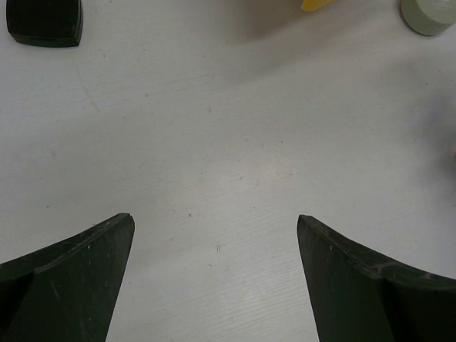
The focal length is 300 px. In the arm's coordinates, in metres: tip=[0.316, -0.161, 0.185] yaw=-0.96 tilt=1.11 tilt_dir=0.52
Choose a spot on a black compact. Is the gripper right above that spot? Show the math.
Black compact: at (49, 23)
Going straight down, the gripper lands at: (189, 238)
Offset right in the picture ≈ -0.151 m
Offset up in the picture ≈ 0.211 m
Picture right, in the arm's axes = (cos(yaw), sin(yaw)) = (cos(-0.96), sin(-0.96)) = (0.574, -0.819)
Picture up, in the arm's axes = (-sin(yaw), cos(yaw)) = (0.819, 0.574)
Move = offset right × picture right + offset up × picture up = -0.151 × (0.574, -0.819) + 0.211 × (0.819, 0.574) = (0.086, 0.245) m
Goal = tip + move = (0.316, -0.161) + (0.086, 0.245) = (0.402, 0.084) m
Distance to move = √(0.086² + 0.245²) = 0.260 m
Lined up (within 0.02 m)? 0.260 ≥ 0.02, so no
